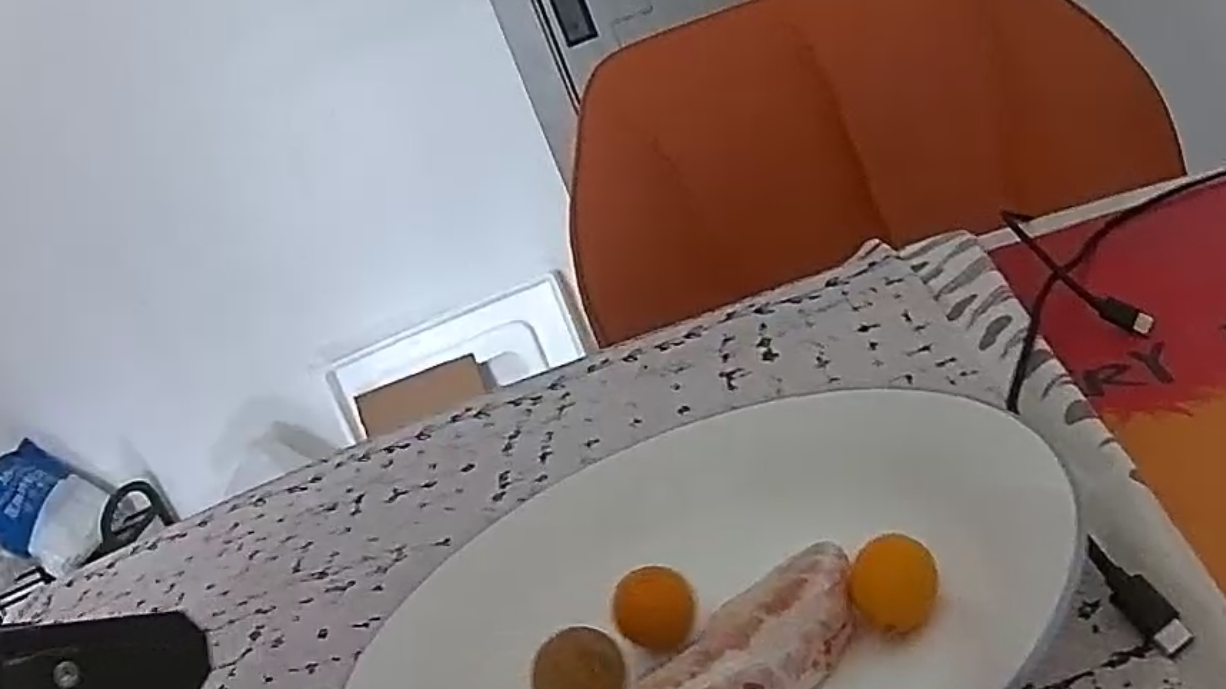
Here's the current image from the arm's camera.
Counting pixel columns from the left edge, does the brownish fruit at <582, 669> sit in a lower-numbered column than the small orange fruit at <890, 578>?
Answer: yes
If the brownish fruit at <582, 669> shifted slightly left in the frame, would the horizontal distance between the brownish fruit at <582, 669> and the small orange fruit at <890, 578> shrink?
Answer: no
